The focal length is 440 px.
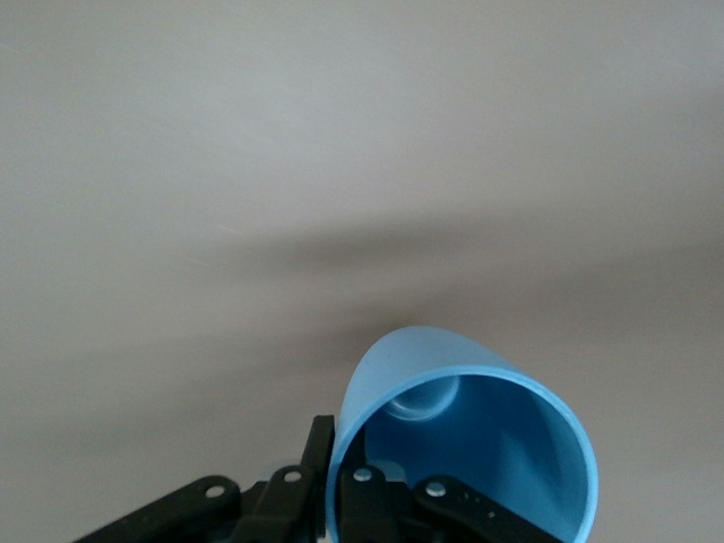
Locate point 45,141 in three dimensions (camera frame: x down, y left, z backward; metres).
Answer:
(-0.090, 0.213, -0.290)

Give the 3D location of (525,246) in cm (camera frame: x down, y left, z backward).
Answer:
(-2.3, -12.1, -33.0)

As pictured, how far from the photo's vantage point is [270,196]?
1.018ft

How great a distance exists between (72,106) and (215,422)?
244mm

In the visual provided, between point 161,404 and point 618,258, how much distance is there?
0.368 m

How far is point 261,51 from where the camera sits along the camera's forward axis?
0.291m

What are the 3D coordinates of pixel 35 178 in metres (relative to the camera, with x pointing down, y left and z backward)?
(-0.066, 0.223, -0.294)

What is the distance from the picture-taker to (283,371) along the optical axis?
1.095 ft

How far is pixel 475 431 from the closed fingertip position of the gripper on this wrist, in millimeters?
76

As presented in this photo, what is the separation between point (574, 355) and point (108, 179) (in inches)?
14.68

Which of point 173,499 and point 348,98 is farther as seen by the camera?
point 348,98

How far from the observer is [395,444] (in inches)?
8.77

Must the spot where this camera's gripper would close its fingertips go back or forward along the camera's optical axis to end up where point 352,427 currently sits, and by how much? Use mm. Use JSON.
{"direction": "back", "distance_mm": 41}

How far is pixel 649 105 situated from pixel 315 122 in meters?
0.242

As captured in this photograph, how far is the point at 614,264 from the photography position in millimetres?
338

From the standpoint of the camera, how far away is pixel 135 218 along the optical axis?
0.999 ft

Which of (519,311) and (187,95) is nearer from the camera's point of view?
(187,95)

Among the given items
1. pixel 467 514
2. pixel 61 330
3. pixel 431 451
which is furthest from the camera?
pixel 61 330

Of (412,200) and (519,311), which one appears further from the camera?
(519,311)

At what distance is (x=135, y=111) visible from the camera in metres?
0.292

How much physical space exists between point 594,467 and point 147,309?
295 mm

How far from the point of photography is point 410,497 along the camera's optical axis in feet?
0.369

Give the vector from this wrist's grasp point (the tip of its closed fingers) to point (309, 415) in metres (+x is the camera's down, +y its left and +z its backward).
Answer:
(0.047, 0.034, -0.179)

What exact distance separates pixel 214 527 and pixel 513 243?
28.2cm

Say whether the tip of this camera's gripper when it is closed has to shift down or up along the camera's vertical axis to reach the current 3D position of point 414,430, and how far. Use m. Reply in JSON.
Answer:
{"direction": "down", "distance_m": 0.020}

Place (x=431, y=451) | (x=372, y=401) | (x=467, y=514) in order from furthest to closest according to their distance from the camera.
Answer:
(x=431, y=451), (x=372, y=401), (x=467, y=514)

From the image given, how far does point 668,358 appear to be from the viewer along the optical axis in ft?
1.176
